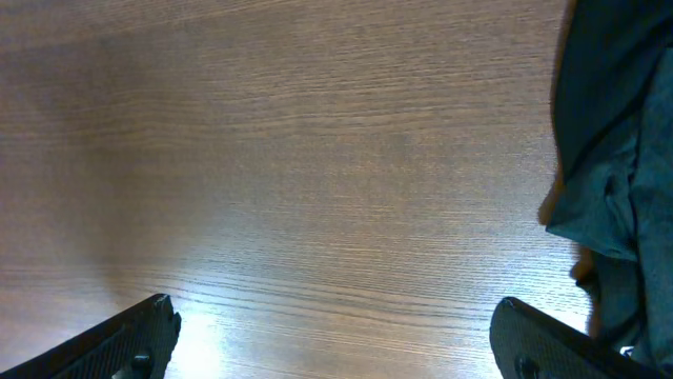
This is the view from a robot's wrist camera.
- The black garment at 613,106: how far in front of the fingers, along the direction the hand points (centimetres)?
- I'd say 15.2 cm.
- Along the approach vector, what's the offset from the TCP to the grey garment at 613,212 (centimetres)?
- 12.3 cm.
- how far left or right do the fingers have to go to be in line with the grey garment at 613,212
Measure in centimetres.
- Best guess: 18.1 cm right.
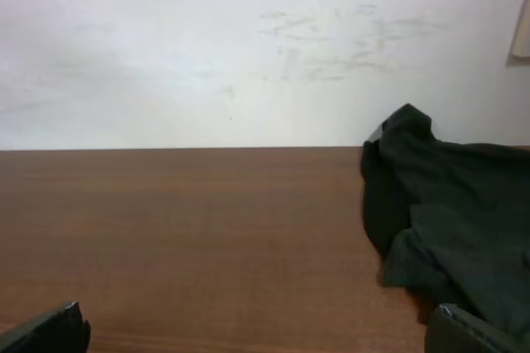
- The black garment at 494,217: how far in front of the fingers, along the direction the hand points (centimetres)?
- I'd say 26.4 cm.
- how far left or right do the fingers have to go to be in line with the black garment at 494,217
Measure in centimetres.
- Best guess: 24.7 cm right.
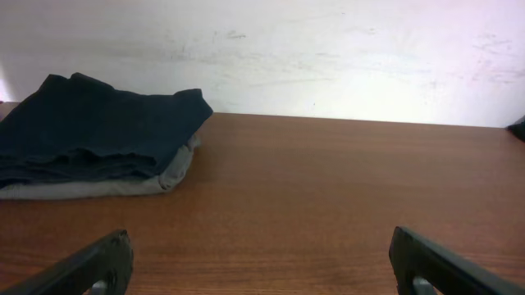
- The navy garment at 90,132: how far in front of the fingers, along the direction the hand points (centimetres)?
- I'd say 26.9 cm.
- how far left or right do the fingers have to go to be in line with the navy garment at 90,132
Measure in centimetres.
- Best guess: 24.0 cm left.
